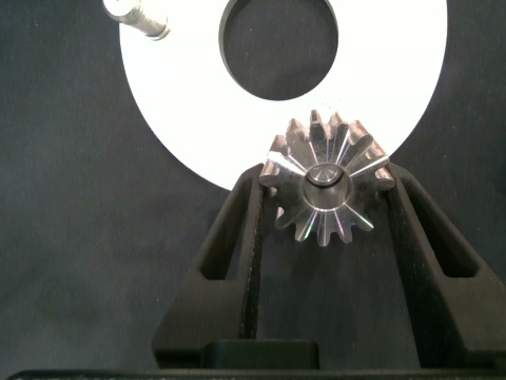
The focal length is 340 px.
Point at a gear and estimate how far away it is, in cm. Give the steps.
Pixel: (325, 172)
Endpoints: (296, 238), (354, 122)
Span in pixels = √((354 - 296)² + (238 - 122)²) = 130 px
Physical span ≈ 4.3 cm
Distance from the camera = focal length · physical span / span in pixels = 340 · 4.3 / 130 = 11.2 cm
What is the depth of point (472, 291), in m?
0.072
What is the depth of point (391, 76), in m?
0.142
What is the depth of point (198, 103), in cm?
15.1
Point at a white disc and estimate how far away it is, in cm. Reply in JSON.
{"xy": [215, 125], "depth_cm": 15.3}
